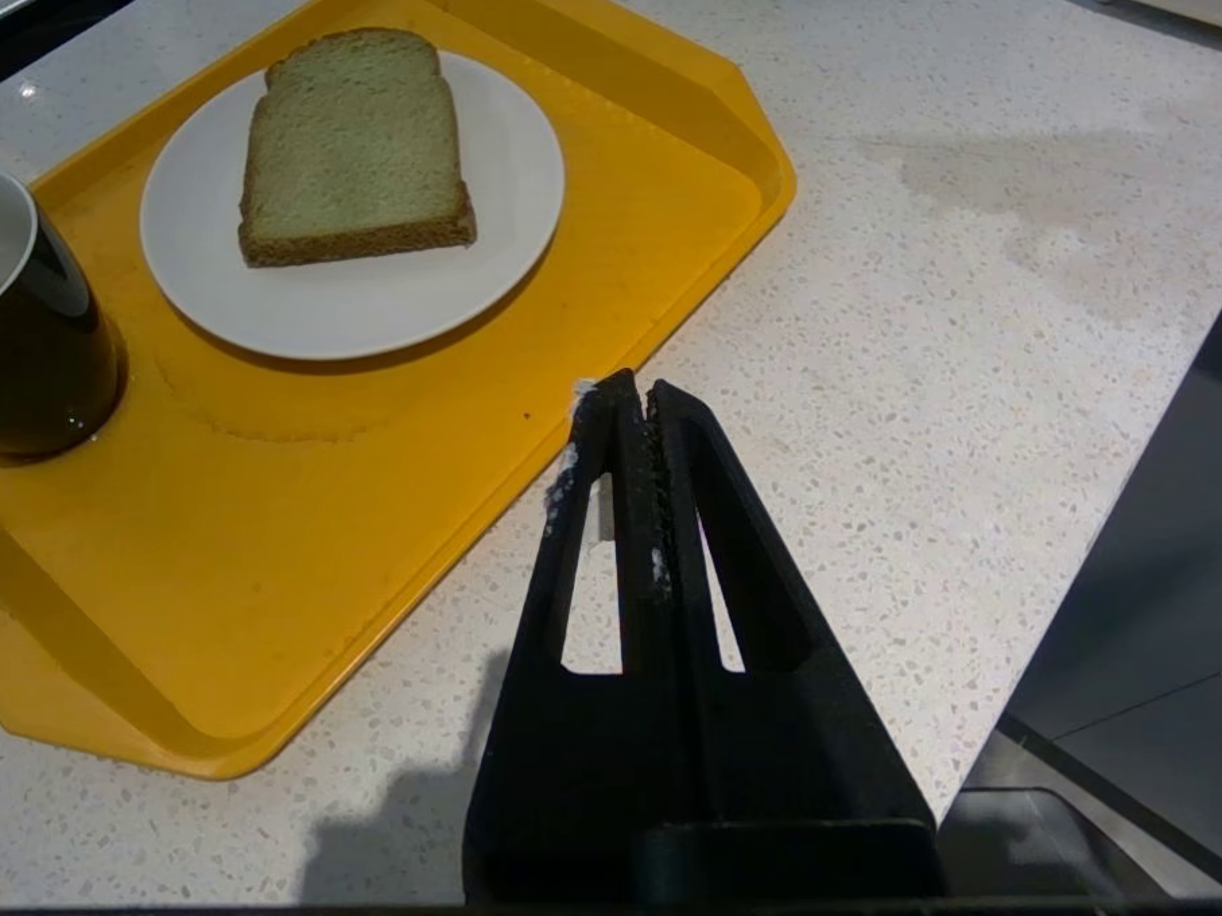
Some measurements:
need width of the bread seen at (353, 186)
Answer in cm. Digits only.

10.0

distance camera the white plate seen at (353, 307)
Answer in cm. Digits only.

39.9

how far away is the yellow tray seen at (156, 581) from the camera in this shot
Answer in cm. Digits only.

34.6

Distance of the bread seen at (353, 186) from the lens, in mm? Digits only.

412

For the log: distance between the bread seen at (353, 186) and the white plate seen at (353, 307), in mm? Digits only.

60

